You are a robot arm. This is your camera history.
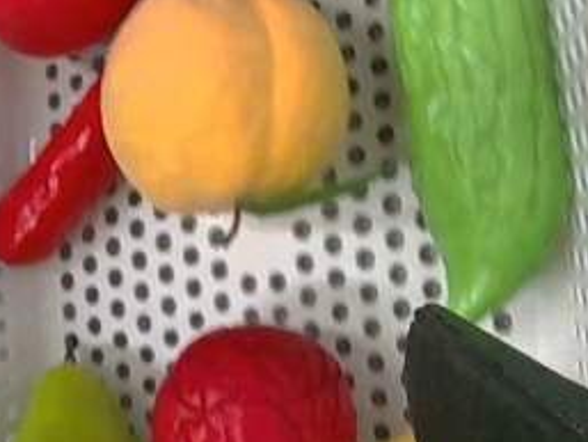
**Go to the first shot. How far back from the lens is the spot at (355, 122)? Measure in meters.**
roughly 0.321 m

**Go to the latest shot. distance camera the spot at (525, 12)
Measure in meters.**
roughly 0.266 m

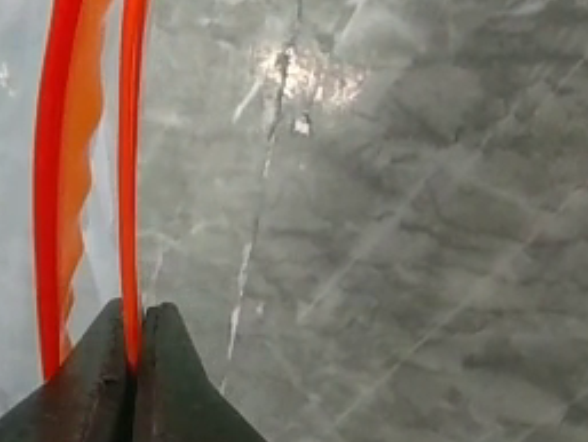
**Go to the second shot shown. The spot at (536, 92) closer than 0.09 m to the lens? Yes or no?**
no

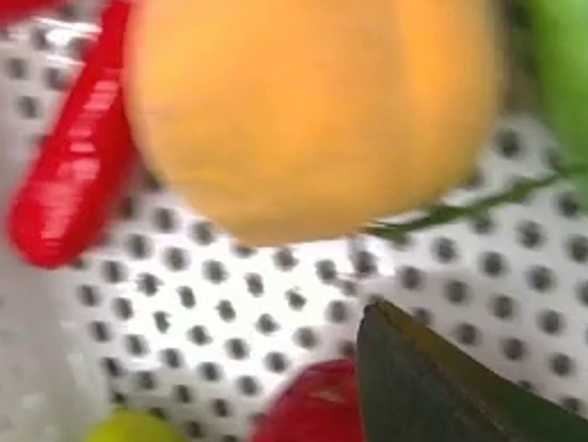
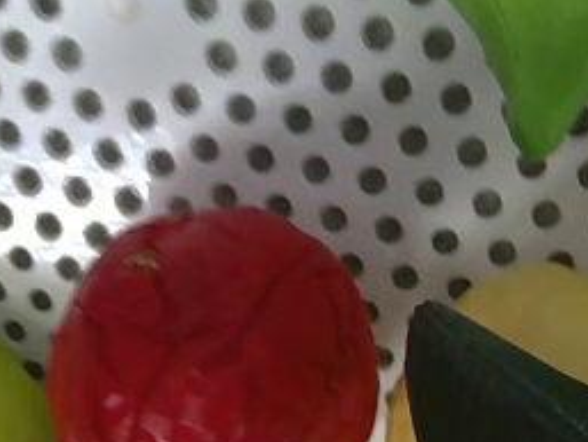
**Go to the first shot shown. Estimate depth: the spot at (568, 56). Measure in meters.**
roughly 0.257 m

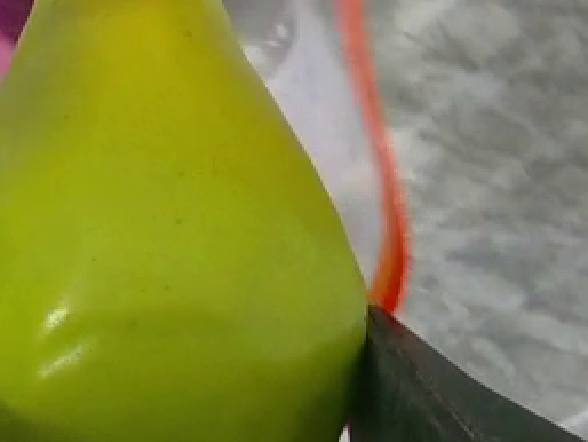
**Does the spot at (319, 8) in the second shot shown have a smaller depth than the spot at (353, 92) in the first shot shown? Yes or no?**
yes

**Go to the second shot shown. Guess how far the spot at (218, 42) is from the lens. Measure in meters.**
roughly 0.261 m

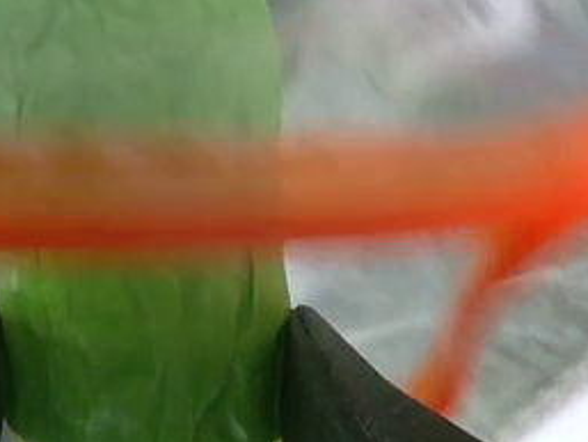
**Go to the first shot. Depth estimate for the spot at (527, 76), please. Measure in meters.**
roughly 0.263 m

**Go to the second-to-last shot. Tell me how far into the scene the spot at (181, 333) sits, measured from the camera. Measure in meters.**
roughly 0.111 m

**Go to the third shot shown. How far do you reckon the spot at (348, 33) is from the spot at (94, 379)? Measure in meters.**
roughly 0.158 m

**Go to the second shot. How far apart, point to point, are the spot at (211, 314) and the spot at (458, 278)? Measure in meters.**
roughly 0.088 m

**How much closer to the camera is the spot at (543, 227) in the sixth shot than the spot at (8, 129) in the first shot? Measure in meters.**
0.229 m

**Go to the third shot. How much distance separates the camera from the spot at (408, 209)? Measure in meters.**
roughly 0.190 m

